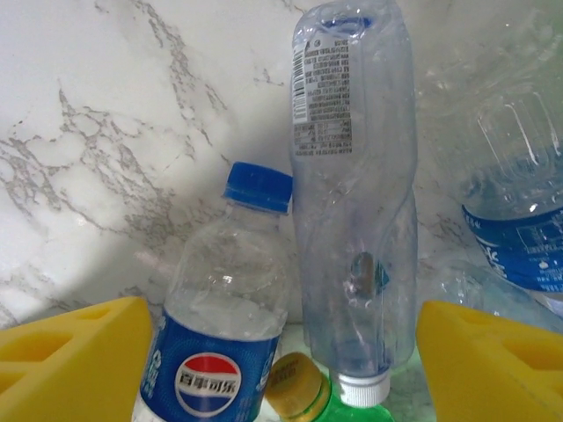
Judging by eye, pixel (498, 176) is 180 mm from the camera.
Comparing how far pixel (134, 224) and pixel (490, 401) are from the camera, the farther is pixel (134, 224).
From where the picture was taken, pixel (124, 276) is about 180 mm away.
The distance of pixel (490, 401) from pixel (124, 276) is about 169 mm.
The photo places pixel (279, 101) at a depth of 174 mm.
From the viewpoint of this photo, pixel (322, 293) is 168 mm away.
